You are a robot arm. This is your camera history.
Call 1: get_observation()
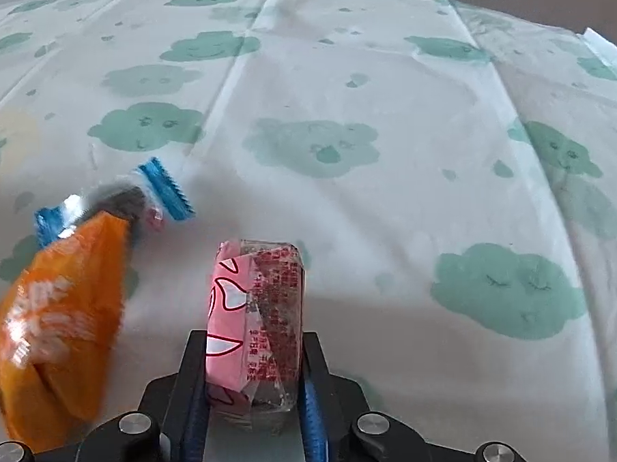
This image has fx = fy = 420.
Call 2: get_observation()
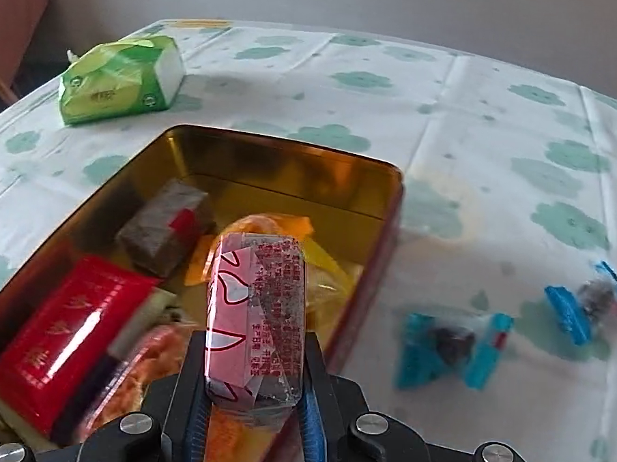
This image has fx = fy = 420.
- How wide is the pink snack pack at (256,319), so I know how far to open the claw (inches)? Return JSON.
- {"estimate_in": 1.0}
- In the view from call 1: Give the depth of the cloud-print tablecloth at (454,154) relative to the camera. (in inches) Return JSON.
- {"estimate_in": 7.7}
